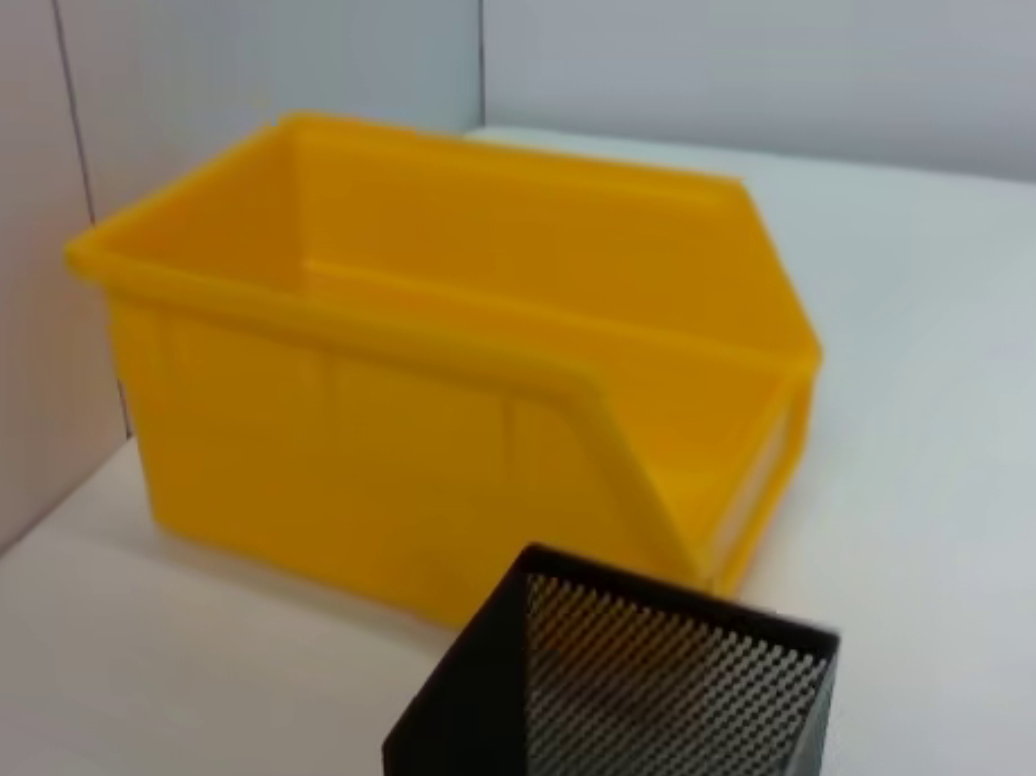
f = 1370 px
Depth-wise, which is further back, the trash can or the pen holder? the trash can
Can you estimate how wide the trash can actually is? 174mm
Before I go further, how long is the trash can? 244mm
Taking depth into account, what's the distance between the pen holder @ (626, 747) and the trash can @ (439, 411)? 117mm
